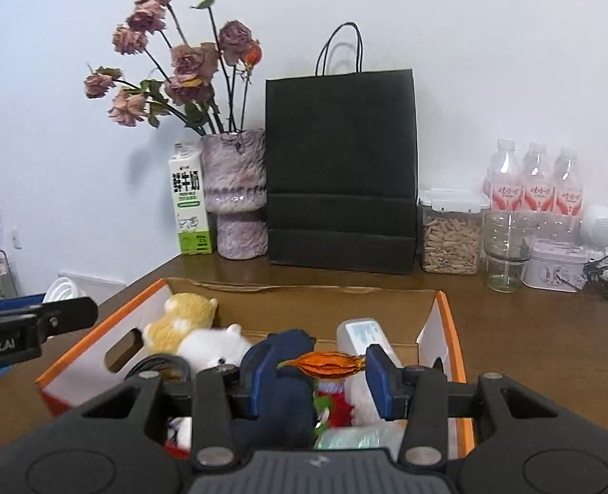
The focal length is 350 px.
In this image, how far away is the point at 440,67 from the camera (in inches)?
21.34

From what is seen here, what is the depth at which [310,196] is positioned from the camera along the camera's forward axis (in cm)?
59.3

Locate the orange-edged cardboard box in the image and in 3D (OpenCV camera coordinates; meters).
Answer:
[449,330], at (0.123, 0.070, 0.277)

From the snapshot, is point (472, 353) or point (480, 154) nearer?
point (472, 353)

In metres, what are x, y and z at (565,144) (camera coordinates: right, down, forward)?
(0.474, -0.198, 0.498)

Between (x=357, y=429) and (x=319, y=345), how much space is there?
0.632 feet

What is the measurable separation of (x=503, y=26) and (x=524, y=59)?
2.77 inches

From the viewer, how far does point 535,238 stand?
501 millimetres

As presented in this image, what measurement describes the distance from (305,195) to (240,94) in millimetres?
241

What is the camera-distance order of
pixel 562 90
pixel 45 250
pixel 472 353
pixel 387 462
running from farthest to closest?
1. pixel 45 250
2. pixel 562 90
3. pixel 472 353
4. pixel 387 462

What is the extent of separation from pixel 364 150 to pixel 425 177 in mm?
155

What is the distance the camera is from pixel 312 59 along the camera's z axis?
0.615 metres

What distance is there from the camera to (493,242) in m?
0.504

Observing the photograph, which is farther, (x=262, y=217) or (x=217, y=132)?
(x=262, y=217)

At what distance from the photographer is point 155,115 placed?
1.918ft

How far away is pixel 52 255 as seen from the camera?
3.733 ft

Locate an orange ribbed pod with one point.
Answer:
(323, 364)

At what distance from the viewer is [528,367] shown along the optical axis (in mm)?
310

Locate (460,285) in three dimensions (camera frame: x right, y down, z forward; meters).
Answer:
(0.244, 0.058, 0.515)
